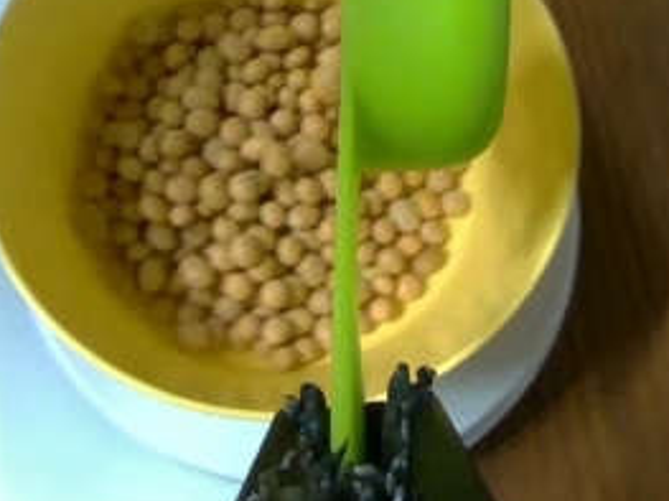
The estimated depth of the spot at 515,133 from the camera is 0.180 m.
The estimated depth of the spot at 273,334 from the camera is 0.185 m.
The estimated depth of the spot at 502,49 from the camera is 0.114 m.
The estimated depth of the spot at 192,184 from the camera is 0.185 m.
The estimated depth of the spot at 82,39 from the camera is 0.183 m.
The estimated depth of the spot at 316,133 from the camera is 0.192 m.
